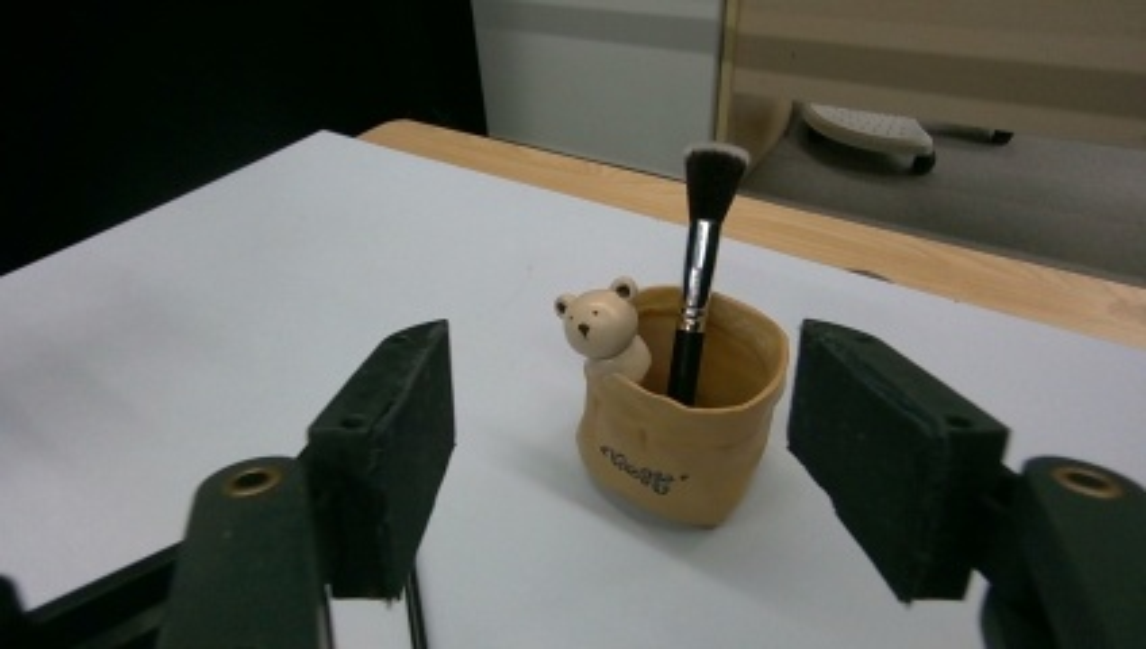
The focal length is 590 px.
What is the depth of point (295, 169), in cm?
55.9
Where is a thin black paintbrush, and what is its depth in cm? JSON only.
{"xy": [714, 158], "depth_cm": 23.2}
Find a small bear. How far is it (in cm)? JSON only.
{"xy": [598, 312], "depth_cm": 20.8}
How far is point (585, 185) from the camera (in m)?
0.532
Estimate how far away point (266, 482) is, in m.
0.066
